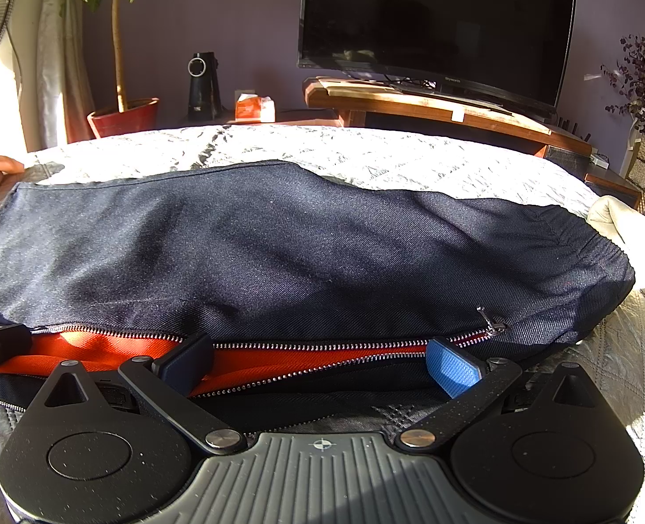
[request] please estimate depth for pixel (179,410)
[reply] Approximately 6.5 centimeters.
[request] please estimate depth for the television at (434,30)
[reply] Approximately 84.3 centimeters.
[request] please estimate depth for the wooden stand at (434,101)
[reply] Approximately 89.8 centimeters.
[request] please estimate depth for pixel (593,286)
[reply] Approximately 14.8 centimeters.
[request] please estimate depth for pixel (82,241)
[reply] Approximately 20.9 centimeters.
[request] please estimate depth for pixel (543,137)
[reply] Approximately 93.5 centimeters.
